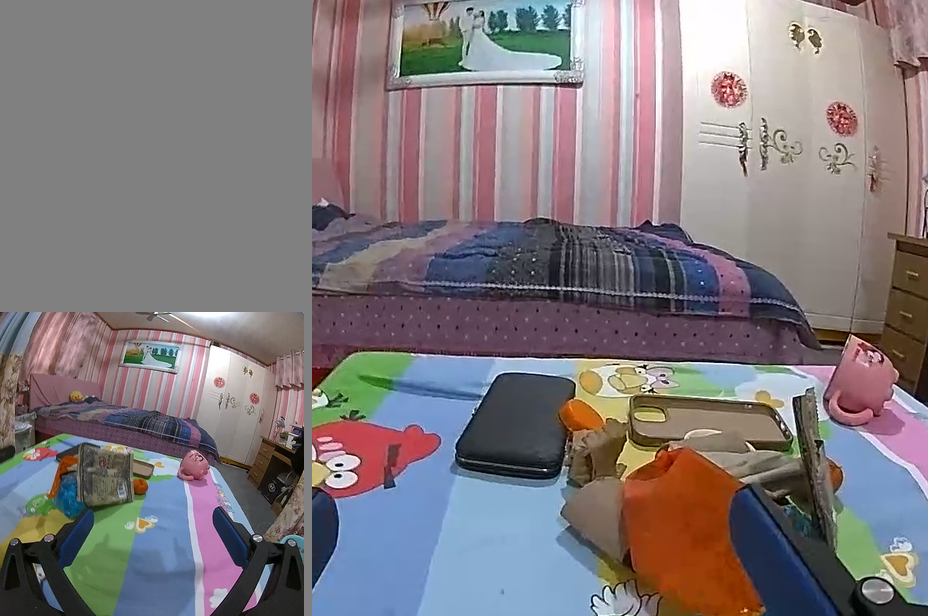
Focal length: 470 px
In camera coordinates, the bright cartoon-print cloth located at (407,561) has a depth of 22 cm.
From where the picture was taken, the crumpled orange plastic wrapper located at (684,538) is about 20 cm away.
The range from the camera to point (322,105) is 262 cm.
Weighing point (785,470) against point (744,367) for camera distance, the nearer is point (785,470).
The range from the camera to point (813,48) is 244 cm.
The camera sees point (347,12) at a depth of 255 cm.
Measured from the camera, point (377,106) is 276 cm away.
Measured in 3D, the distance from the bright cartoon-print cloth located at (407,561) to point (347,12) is 374 cm.
